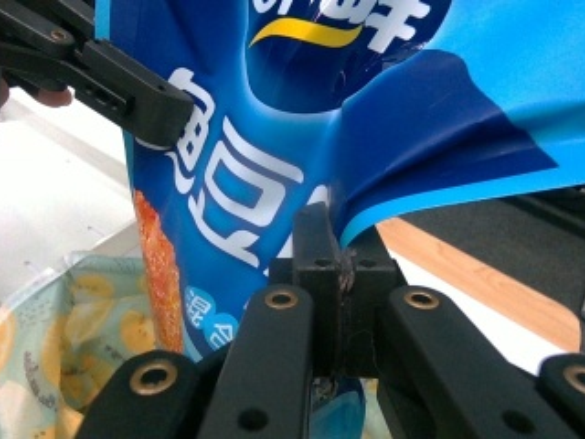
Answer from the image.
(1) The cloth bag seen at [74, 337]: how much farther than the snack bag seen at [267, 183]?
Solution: 0.121 metres
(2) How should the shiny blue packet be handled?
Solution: Grip it gently but firmly by an edge so the contents aren't crushed and the packet doesn't tear.
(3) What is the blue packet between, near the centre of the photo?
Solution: The blue packet is pinched between the black jaws of the gripper.
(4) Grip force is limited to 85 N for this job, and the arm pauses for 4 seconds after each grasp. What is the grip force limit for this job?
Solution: 85 N
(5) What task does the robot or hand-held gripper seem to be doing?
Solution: Handling a blue snack packet
